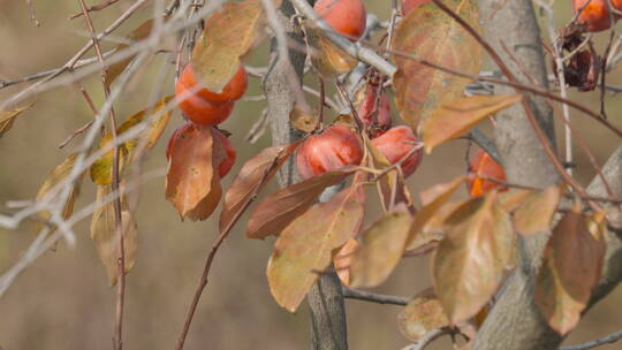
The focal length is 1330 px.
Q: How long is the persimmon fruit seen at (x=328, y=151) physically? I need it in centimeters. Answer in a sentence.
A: The object referred to as the persimmon fruit seen at (x=328, y=151) is roughly 5.4 centimeters long.
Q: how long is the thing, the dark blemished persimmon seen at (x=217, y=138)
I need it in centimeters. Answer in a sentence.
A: Lengthwise, the dark blemished persimmon seen at (x=217, y=138) comes in at around 5.7 centimeters.
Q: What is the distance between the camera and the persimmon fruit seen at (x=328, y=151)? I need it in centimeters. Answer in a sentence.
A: The camera is separated from the persimmon fruit seen at (x=328, y=151) by 105.7 centimeters.
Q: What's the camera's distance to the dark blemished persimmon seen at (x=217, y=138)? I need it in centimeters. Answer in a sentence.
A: From where the picture was taken, the dark blemished persimmon seen at (x=217, y=138) is about 109.6 centimeters away.
